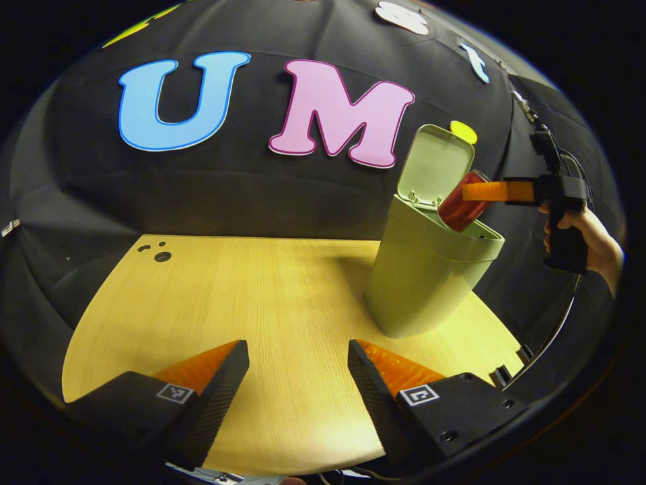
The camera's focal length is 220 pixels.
Report the depth value at the garbage bin at (424, 276). Measure in cm. A rough figure will do.
=> 32 cm
What distance separates the garbage bin at (424, 276) from the spot at (301, 396) in cm? A rough figure will do.
=> 30 cm
The spot at (295, 271) is it farther from camera than the spot at (376, 280)?
=> yes
Give me the range from the camera to the spot at (340, 89). Measure in cm. A rough figure will do.
=> 38 cm
Estimate the distance that separates the spot at (410, 276) and the spot at (340, 89). Measure in cm. A rough figure will do.
=> 48 cm
distance camera the spot at (301, 396)
Measure in cm. A rough figure will do.
=> 26 cm
Depth estimate for the spot at (410, 276), please. Measure in cm. A rough figure will do.
=> 36 cm
